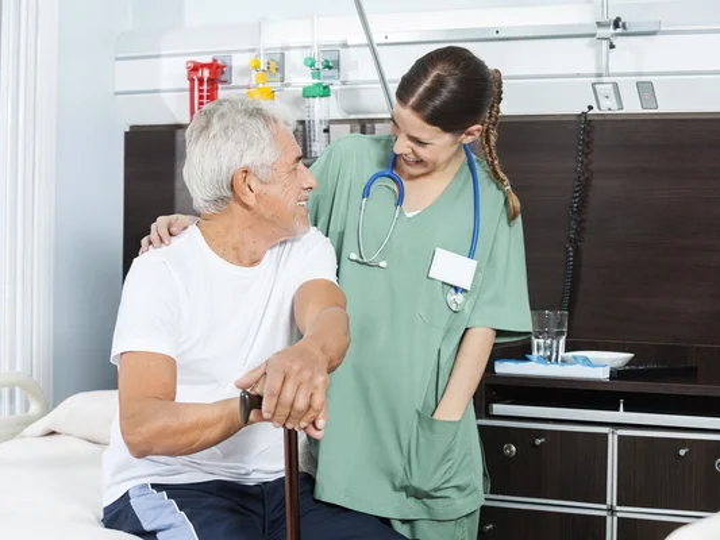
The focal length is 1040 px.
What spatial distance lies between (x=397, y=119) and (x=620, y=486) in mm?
1105

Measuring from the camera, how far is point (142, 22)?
11.8 ft

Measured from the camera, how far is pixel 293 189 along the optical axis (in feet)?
5.80

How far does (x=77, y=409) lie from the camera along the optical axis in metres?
2.59

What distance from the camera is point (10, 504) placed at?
6.55 ft

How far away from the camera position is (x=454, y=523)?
79.9 inches

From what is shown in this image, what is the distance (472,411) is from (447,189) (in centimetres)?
45

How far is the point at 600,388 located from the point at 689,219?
68cm

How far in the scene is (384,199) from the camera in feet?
6.95

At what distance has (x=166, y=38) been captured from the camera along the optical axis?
3.47 metres

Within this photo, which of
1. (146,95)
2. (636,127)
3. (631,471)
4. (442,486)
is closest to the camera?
(442,486)

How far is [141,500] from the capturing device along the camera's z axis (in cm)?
169

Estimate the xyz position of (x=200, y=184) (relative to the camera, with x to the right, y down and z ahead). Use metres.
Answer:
(-0.27, -0.15, 1.75)

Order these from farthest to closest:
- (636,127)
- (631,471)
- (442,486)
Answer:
(636,127) > (631,471) > (442,486)

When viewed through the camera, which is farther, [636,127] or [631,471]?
[636,127]

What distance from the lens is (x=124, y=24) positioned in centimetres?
358

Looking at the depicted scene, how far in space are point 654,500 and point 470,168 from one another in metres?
0.96

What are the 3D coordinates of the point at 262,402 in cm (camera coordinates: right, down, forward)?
(-12, 17, 130)

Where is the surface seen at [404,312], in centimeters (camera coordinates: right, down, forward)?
(9, 8, 206)

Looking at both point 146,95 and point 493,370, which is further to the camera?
point 146,95

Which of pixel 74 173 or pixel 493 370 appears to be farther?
pixel 74 173

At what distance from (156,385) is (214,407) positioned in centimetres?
14

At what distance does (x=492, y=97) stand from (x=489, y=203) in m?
0.21
